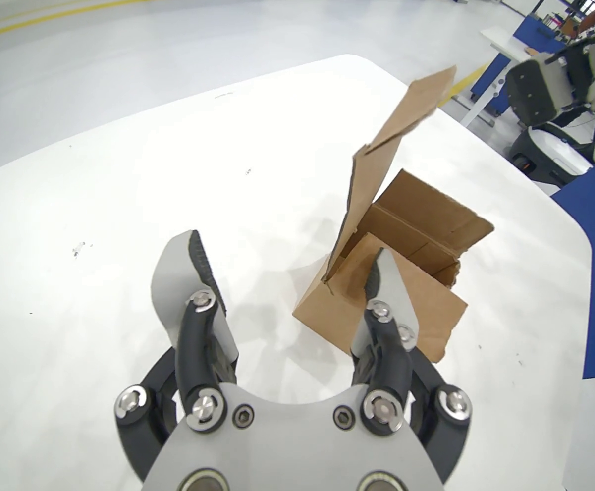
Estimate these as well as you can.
**Question:** quick q: the surface at (421, 244) under 8 inches from the cam?
**Answer:** yes

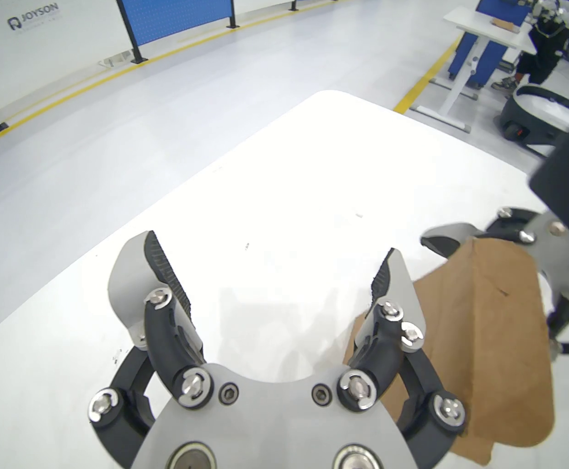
**Question:** quick q: the surface at (314, 65) under 52 inches from the cam?
**Answer:** no

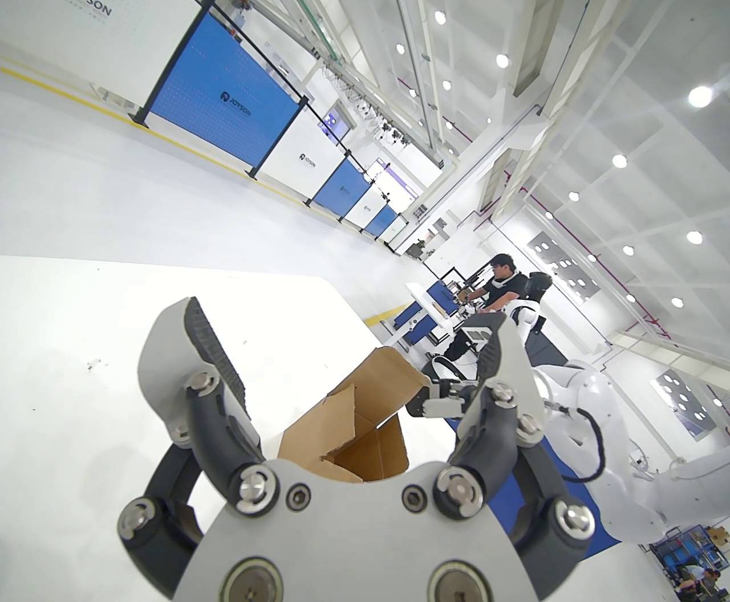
**Question:** quick q: the surface at (271, 39) under 80 inches from the cam?
**Answer:** no

